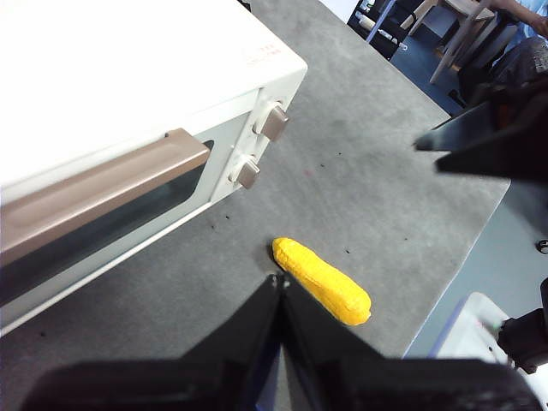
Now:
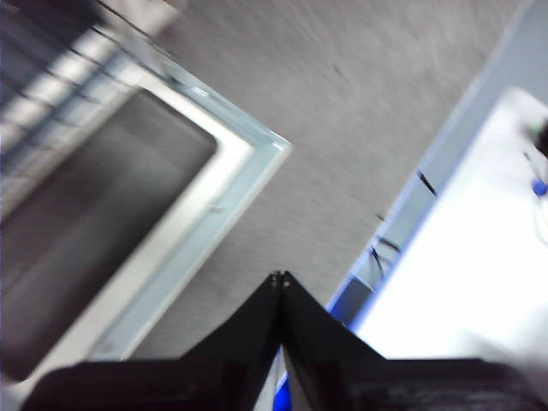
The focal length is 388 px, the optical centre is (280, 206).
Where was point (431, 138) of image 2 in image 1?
[419, 322]
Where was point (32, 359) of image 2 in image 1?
out of view
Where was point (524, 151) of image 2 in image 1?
[489, 345]
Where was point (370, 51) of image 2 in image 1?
[373, 243]
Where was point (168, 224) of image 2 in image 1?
hidden
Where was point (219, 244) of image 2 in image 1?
hidden
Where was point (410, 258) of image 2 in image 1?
out of view
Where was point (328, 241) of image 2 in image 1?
hidden
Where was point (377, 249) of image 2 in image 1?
out of view
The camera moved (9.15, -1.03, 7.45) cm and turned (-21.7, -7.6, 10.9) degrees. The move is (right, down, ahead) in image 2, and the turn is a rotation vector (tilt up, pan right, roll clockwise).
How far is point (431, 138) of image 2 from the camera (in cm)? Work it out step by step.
In image 1: (419, 322)
Lens distortion: small
Corrected for the turn = (419, 322) rotated by (21.7, 7.6, -10.9) degrees = (482, 141)
Disparity in x = 482 - 431 = 51 px
Pixels from centre = 482 - 280 = 202 px
Depth = (focal length * move right - pixels from centre * move ahead) / disparity = (388 * 9.15 - 202 * 7.45) / 51 = (3550.2 - 1504.9) / 51 = 2045.3 / 51 = 40.1 cm
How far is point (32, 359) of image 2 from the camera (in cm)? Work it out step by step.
In image 1: out of view, so can't triangulate
Depth by eye ≈ 28.3 cm
